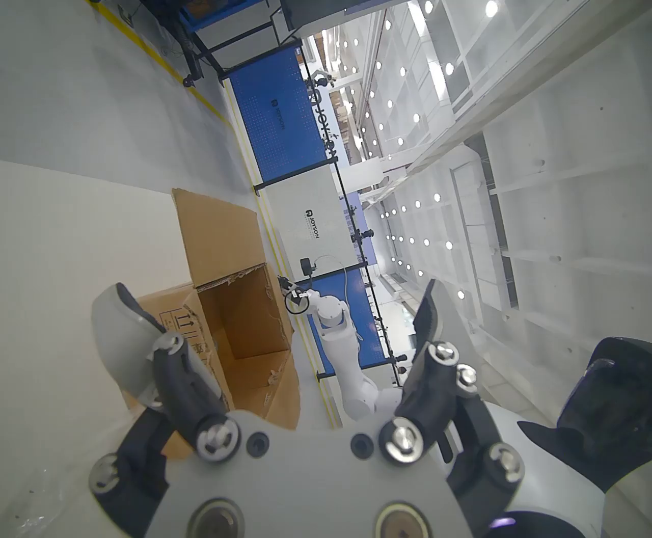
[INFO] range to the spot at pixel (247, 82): 10.0 ft
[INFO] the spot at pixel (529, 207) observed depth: 13.2 ft
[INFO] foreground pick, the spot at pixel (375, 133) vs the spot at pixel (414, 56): the spot at pixel (414, 56)
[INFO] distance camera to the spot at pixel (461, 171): 16.7 ft
